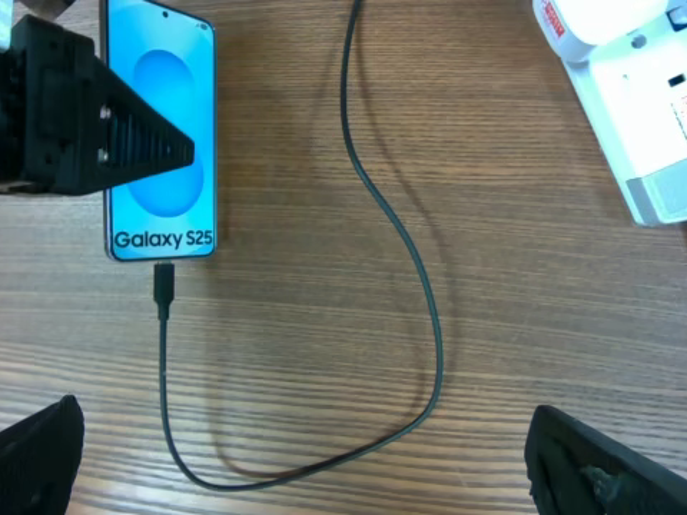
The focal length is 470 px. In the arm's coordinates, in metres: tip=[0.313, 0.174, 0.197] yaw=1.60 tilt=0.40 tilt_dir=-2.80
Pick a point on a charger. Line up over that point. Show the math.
Charger: pixel (163, 291)
Spot straight below the gripper: (346, 294)
Gap right in the picture ≈ -0.114 m
Gap up in the picture ≈ 0.002 m
Picture right, in the arm's axes = (cos(yaw), sin(yaw)) = (cos(1.60), sin(1.60)) = (-0.029, 1.000)
Picture up, in the arm's axes = (-sin(yaw), cos(yaw)) = (-1.000, -0.029)
Move = gap right × picture right + gap up × picture up = -0.114 × (-0.029, 1.000) + 0.002 × (-1.000, -0.029) = (0.001, -0.114) m
Target = tip + move = (0.313, 0.174) + (0.001, -0.114) = (0.314, 0.060) m
Length of the move = √(0.001² + (-0.114)²) = 0.114 m
Lined up before the move (within 0.02 m)? 0.114 ≥ 0.02, so no
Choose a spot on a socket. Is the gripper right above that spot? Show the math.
Socket: pixel (639, 99)
Spot straight below the gripper: (346, 294)
Gap right in the picture ≈ 0.155 m
Gap up in the picture ≈ 0.113 m
Picture right, in the arm's axes = (cos(yaw), sin(yaw)) = (cos(1.60), sin(1.60)) = (-0.029, 1.000)
Picture up, in the arm's axes = (-sin(yaw), cos(yaw)) = (-1.000, -0.029)
Move = gap right × picture right + gap up × picture up = 0.155 × (-0.029, 1.000) + 0.113 × (-1.000, -0.029) = (-0.117, 0.152) m
Target = tip + move = (0.313, 0.174) + (-0.117, 0.152) = (0.196, 0.326) m
Length of the move = √((-0.117)² + 0.152²) = 0.192 m
Lined up (within 0.02 m)? 0.192 ≥ 0.02, so no
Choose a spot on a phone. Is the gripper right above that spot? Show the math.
Phone: pixel (162, 215)
Spot straight below the gripper: (346, 294)
Gap right in the picture ≈ -0.106 m
Gap up in the picture ≈ 0.049 m
Picture right, in the arm's axes = (cos(yaw), sin(yaw)) = (cos(1.60), sin(1.60)) = (-0.029, 1.000)
Picture up, in the arm's axes = (-sin(yaw), cos(yaw)) = (-1.000, -0.029)
Move = gap right × picture right + gap up × picture up = -0.106 × (-0.029, 1.000) + 0.049 × (-1.000, -0.029) = (-0.046, -0.107) m
Target = tip + move = (0.313, 0.174) + (-0.046, -0.107) = (0.267, 0.067) m
Length of the move = √((-0.046)² + (-0.107)²) = 0.116 m
Lined up (within 0.02 m)? 0.116 ≥ 0.02, so no
